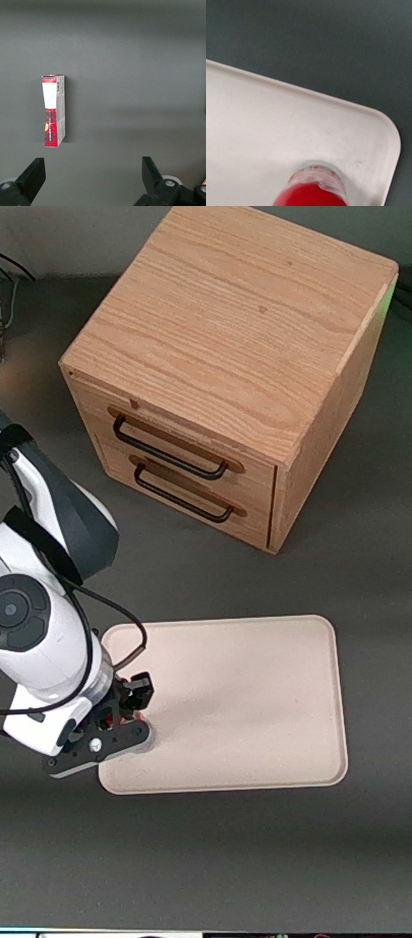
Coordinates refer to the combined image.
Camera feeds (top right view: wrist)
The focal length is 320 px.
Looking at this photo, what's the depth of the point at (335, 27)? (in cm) 31.4 cm
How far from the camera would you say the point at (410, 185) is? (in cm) 29.1 cm
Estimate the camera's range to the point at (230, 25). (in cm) 32.2 cm
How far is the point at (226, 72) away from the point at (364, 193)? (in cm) 17.7 cm
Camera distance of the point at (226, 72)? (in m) 0.316 m
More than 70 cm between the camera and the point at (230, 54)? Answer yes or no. No
